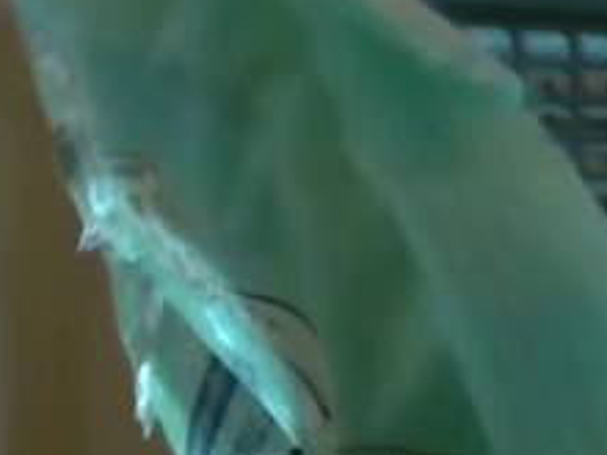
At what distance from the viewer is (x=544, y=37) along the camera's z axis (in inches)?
20.78

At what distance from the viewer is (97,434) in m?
0.941

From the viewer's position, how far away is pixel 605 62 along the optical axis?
530 mm

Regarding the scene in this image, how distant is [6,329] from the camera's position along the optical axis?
0.909 meters

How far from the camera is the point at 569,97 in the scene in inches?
20.84
